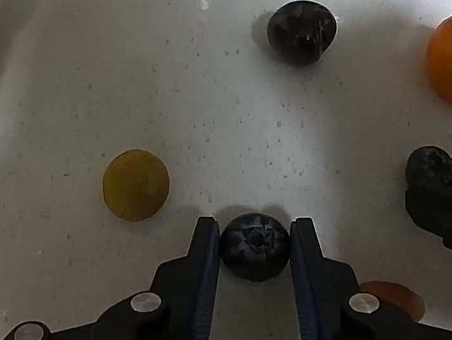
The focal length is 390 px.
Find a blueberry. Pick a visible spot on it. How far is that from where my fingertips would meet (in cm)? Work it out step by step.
Where the fingertips would meet: at (253, 231), depth ≈ 13.1 cm
Blueberry: at (253, 242), depth ≈ 11.4 cm
Ahead = object depth - fingertip depth = 11.4 - 13.1 = -1.7 cm
Right of the fingertips ≈ 0.0 cm
Down from the fingertips ≈ -0.1 cm
Distance = √(ahead² + right² + down²) = √((-1.7)² + 0.0² + (-0.1)²) = 1.7 cm
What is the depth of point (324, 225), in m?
0.14
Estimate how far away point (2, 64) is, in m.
0.15
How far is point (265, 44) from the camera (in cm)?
17.1
